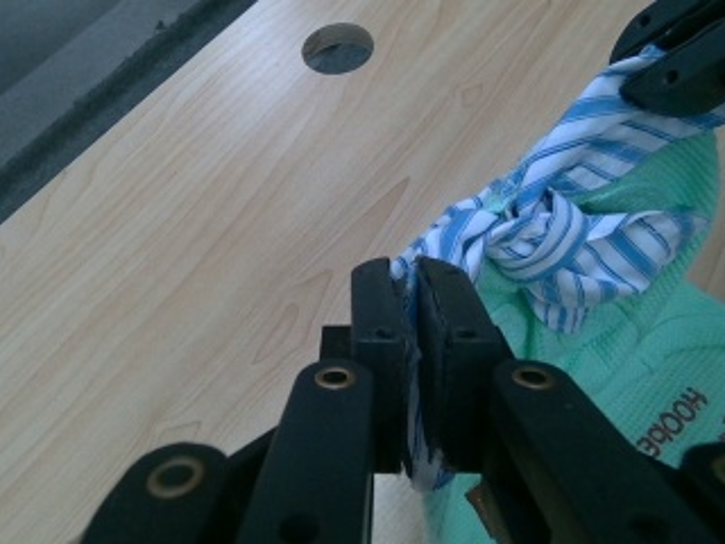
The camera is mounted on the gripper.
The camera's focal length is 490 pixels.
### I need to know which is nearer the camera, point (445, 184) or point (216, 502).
point (216, 502)

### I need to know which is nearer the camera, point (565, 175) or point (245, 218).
point (565, 175)

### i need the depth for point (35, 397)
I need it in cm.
24.6

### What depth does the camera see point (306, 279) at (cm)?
26.1

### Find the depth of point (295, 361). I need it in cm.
24.3

